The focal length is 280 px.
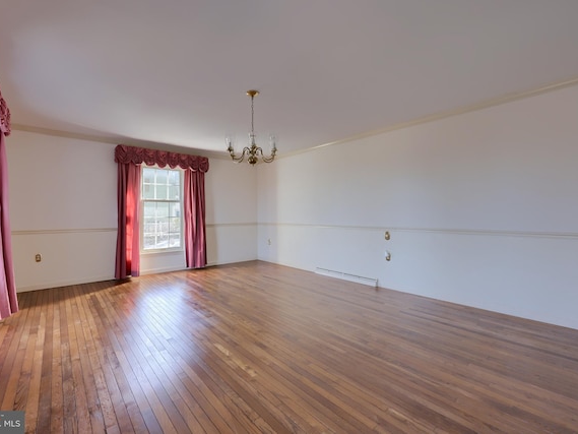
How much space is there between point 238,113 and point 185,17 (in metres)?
1.72

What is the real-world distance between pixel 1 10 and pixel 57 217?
3526 mm

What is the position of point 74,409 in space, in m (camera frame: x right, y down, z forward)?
(-1.32, 1.18, 1.69)

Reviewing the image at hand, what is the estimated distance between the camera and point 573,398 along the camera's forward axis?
6.18 ft

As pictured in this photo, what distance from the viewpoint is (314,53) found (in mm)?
2274

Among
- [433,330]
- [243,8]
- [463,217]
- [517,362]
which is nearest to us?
[243,8]

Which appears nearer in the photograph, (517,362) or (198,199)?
(517,362)

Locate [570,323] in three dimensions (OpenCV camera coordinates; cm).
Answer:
(284, 108, 296)

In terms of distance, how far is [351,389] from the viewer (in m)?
1.94

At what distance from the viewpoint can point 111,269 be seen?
193 inches

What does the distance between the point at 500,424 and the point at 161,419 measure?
1951mm

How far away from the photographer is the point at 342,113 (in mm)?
3681

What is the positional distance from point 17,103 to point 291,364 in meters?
4.14

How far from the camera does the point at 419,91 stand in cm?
307

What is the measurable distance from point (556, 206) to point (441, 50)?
6.92 feet

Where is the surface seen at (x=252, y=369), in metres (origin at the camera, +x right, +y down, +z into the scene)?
(-0.29, 1.17, 2.17)

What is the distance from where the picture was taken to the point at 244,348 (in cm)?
251

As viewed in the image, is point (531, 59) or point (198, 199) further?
point (198, 199)

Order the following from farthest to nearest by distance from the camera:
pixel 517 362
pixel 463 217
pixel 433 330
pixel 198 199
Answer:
pixel 198 199, pixel 463 217, pixel 433 330, pixel 517 362

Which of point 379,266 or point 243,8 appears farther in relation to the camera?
point 379,266

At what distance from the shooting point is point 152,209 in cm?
542

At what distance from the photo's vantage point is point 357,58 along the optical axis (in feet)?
7.77

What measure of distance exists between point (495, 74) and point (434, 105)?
762 mm
